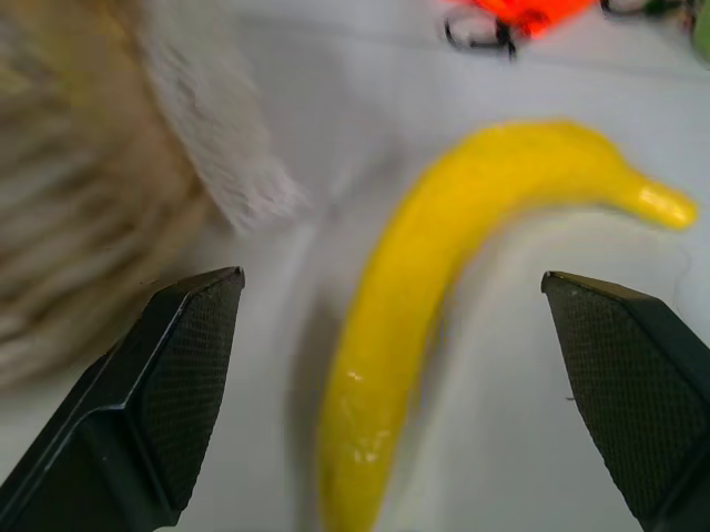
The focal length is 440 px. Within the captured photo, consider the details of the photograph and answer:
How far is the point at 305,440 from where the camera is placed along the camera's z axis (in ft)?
0.40

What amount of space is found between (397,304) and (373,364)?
17 mm

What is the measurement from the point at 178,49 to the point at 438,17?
20.6 centimetres

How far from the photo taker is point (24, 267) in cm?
8.9

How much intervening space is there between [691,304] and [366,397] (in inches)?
4.76

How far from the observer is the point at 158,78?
93mm

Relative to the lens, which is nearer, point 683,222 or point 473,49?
point 683,222

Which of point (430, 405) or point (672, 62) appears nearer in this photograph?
point (430, 405)

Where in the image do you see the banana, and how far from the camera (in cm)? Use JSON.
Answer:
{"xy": [444, 278], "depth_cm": 12.4}

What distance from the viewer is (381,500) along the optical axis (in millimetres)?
106

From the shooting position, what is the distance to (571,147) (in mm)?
143

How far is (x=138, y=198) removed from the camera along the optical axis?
0.10 m

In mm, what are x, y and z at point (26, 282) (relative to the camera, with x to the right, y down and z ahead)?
(-68, 4, 91)

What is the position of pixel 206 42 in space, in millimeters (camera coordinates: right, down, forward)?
(-32, -49, 97)

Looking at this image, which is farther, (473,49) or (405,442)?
(473,49)

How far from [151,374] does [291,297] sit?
0.287 feet

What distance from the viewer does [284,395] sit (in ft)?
0.42

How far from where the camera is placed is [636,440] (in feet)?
0.22
